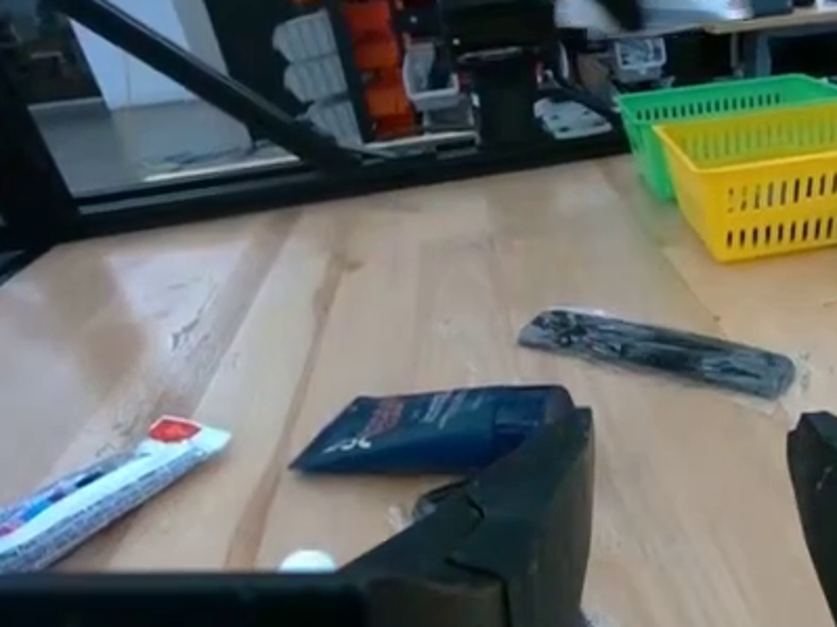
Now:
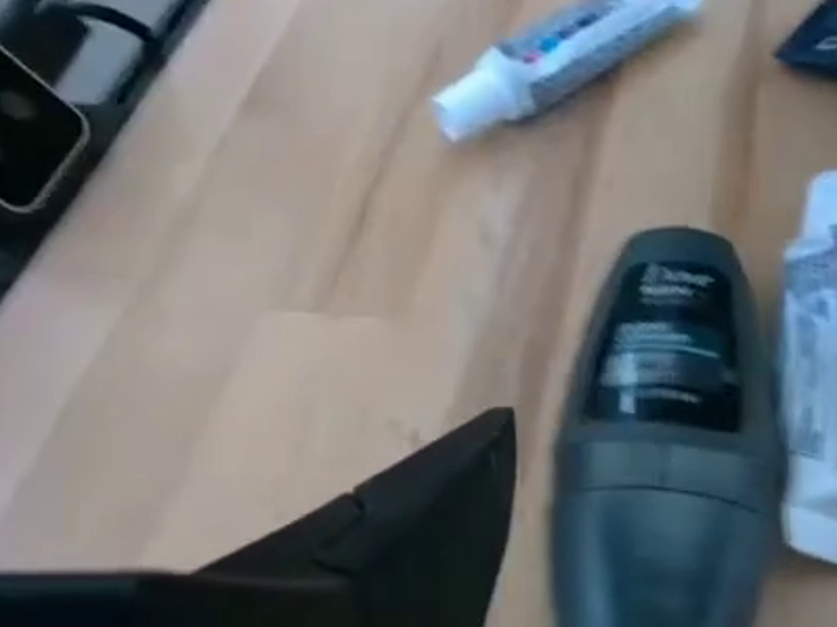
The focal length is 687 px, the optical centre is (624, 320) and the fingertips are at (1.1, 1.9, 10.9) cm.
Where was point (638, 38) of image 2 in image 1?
[153, 481]
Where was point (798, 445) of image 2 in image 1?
out of view
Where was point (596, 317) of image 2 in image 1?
out of view
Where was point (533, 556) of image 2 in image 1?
out of view
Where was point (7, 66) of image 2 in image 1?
out of view
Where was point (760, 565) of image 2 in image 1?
out of view
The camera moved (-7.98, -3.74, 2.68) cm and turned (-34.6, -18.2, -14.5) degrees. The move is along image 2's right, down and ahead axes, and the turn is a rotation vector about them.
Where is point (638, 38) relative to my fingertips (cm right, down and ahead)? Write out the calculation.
Same point in image 1: (153, 481)
Lens distortion: small
Without the rotation = (153, 481) rotated by (34.6, 18.2, 14.5) degrees = (430, -34)
Disparity in x = 430 - 638 = -208 px
Pixels from centre = 430 - 624 = -194 px
Depth = (focal length * move right - pixels from centre * move ahead) / disparity = (687 * (-7.98) - (-194) * 2.68) / (-208) = (-5482.26 - (-519.92)) / (-208) = -4962.34 / (-208) = 23.9 cm
Right of the camera = (x - centre x) * depth / focal length = (638 - 624) * 23.9 / 687 = 0.5 cm
Down from the camera = (y - centre y) * depth / focal length = (38 - 320) * 23.9 / 687 = -9.8 cm
From the fingertips = (right, down, depth) - fingertips = (0.5, -9.8, 23.9) - (1.1, 1.9, 10.9) = (-0.6, -11.7, 13.0) cm
Between the fingers? no
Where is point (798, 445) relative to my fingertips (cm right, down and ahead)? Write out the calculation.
Same point in image 1: out of view, so can't triangulate
Depth ~ 14.1 cm
Right of the camera = (x - centre x) * depth / focal length = (798 - 624) * 14.1 / 687 = 3.6 cm
Down from the camera = (y - centre y) * depth / focal length = (445 - 320) * 14.1 / 687 = 2.6 cm
From the fingertips = (right, down, depth) - fingertips = (3.6, 2.6, 14.1) - (1.1, 1.9, 10.9) = (2.5, 0.7, 3.2) cm
Between the fingers? no
